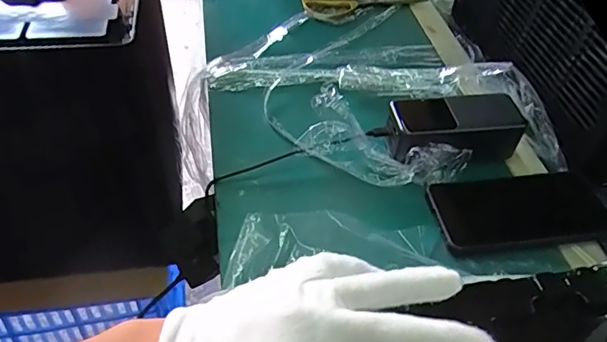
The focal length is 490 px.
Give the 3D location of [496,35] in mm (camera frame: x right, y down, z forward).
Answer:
(251, -175, 637)

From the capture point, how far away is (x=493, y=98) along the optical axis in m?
0.514

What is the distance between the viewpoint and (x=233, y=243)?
42.2 centimetres

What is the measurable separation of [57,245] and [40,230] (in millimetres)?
70

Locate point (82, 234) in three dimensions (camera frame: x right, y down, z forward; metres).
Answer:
(-0.456, 0.131, 1.012)

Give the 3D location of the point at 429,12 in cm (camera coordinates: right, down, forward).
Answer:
(18.5, -23.1, 71.9)

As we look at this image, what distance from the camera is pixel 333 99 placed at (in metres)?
0.486

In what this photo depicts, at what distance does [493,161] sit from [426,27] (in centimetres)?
26.1

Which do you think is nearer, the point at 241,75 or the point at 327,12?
the point at 241,75

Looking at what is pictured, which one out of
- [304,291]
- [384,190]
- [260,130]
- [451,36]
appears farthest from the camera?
[451,36]

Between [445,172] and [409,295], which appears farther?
[445,172]

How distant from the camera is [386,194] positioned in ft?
1.538

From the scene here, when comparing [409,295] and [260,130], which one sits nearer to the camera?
[409,295]

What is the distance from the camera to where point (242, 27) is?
0.719 meters

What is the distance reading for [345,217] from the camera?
0.432 metres

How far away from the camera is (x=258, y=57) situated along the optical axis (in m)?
0.612

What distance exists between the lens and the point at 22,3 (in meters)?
0.558

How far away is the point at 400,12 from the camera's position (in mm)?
717

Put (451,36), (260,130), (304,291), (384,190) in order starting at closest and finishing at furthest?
(304,291), (384,190), (260,130), (451,36)

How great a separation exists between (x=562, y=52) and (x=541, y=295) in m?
0.327

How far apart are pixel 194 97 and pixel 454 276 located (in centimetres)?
42.7

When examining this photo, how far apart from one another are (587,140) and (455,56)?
21.7 cm

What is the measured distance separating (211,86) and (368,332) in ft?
1.366
